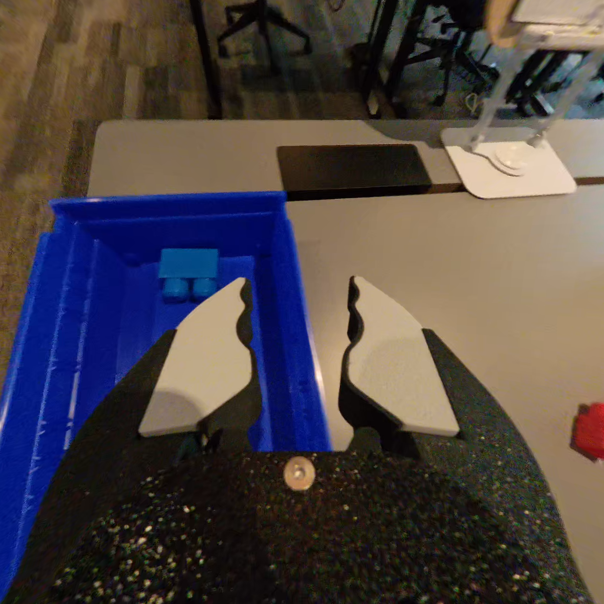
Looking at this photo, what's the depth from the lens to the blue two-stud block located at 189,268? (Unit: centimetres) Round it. Somewhere near 29 cm.
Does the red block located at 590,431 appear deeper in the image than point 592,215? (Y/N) N
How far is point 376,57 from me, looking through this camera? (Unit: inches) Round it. It's roughly 63 in from the lens.
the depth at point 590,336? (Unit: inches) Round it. Depth: 14 in.
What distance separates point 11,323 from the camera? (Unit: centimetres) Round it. Approximately 101 cm.
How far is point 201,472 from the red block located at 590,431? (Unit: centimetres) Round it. It comes to 44 cm.
